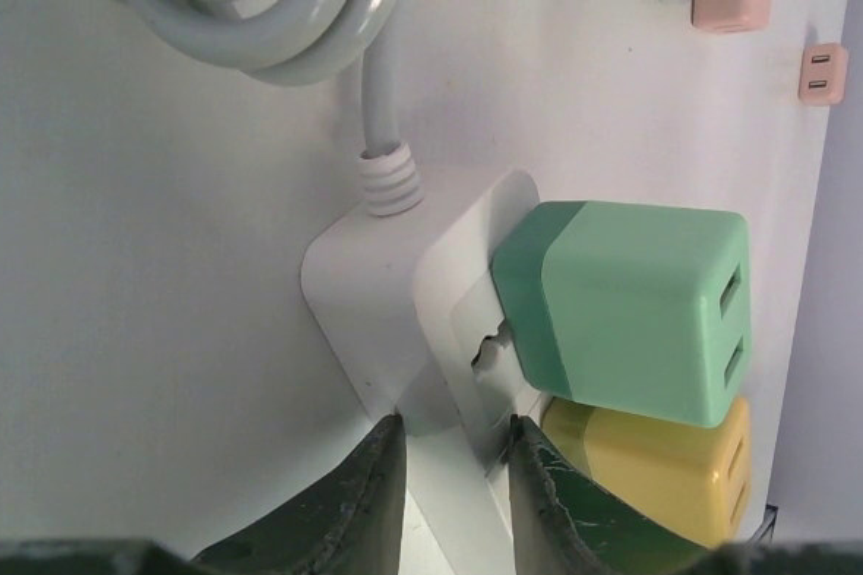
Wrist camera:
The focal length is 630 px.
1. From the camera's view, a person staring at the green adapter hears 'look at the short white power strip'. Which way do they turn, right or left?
Left.
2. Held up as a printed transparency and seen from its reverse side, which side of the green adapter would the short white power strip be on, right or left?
Right.
